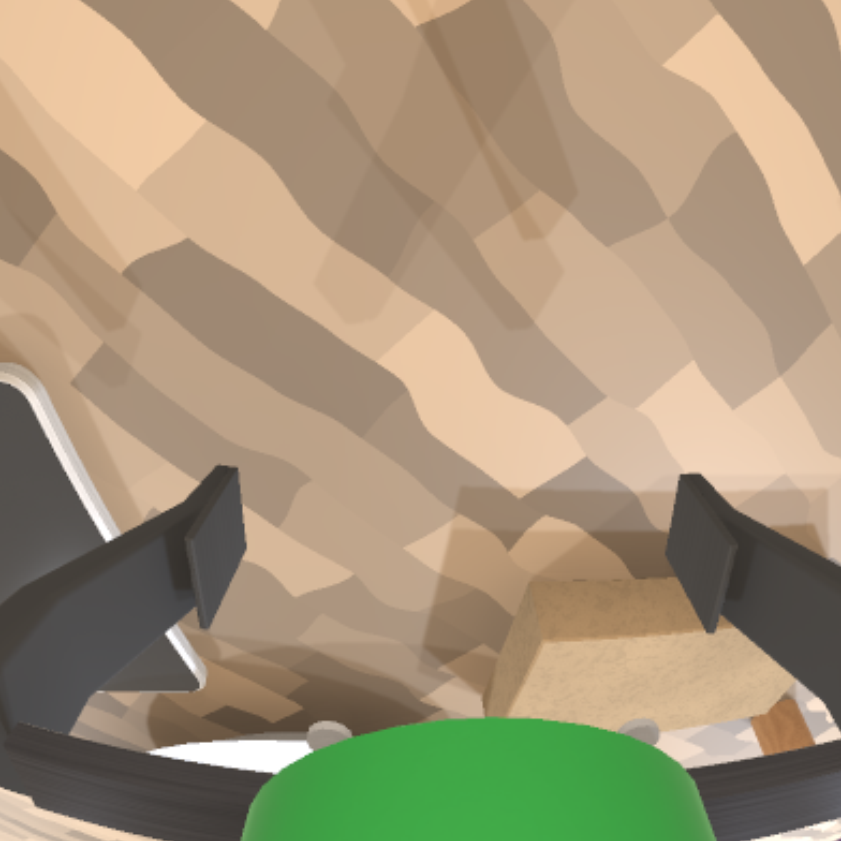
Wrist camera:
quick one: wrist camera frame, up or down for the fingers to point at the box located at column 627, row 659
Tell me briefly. Shift down.
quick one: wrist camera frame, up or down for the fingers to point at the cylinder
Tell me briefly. Shift down.
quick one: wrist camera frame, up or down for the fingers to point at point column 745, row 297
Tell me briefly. Shift up.
